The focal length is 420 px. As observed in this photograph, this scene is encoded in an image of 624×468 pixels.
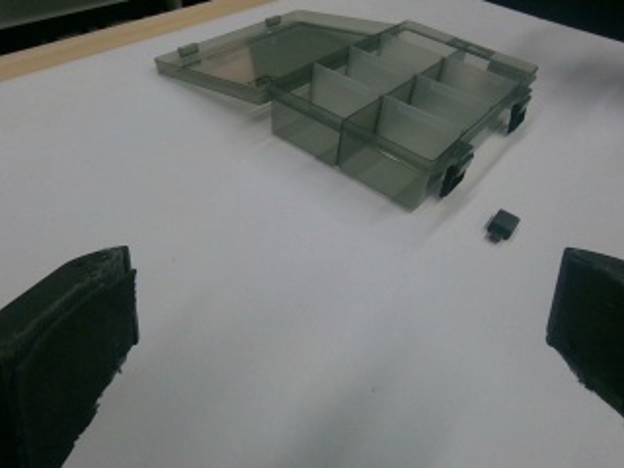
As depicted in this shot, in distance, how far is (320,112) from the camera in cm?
27.9

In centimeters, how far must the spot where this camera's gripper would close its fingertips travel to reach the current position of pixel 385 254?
14.6

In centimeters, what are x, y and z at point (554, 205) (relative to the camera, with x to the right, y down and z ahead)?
(17.1, -2.0, 30.0)

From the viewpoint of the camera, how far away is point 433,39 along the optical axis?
394 mm

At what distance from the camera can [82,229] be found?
25.2 centimetres

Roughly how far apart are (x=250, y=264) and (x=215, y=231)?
34 millimetres

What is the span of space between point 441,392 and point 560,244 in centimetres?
14.1

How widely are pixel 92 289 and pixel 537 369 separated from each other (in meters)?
0.214

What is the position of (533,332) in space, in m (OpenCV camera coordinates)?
(0.118, 0.052, 0.226)

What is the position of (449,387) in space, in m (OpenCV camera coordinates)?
(0.065, 0.073, 0.201)

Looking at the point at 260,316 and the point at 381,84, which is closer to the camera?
the point at 260,316

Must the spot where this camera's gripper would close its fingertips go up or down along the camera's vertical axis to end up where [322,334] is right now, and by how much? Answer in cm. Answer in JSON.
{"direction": "down", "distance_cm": 4.3}

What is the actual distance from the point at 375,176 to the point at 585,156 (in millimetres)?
194

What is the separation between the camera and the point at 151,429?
0.177 m

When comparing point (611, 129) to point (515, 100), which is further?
point (611, 129)

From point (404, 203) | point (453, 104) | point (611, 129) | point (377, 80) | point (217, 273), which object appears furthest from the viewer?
point (611, 129)

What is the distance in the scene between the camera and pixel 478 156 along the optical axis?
33.4cm

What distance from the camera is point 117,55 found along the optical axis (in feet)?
1.342

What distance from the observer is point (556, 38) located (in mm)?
527

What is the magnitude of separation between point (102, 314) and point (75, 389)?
13 mm

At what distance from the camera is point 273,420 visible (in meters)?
0.184

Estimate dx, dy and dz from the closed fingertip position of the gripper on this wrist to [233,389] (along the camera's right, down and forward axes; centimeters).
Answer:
(-4.4, 6.3, 7.8)

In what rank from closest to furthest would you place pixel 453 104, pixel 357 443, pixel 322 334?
pixel 357 443, pixel 322 334, pixel 453 104

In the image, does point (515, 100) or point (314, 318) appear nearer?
point (314, 318)

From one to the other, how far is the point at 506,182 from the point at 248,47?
0.911 ft

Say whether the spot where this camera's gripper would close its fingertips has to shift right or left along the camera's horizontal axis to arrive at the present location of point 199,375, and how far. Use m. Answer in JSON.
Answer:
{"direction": "left", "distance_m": 0.060}

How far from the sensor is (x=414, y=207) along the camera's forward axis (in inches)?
10.94
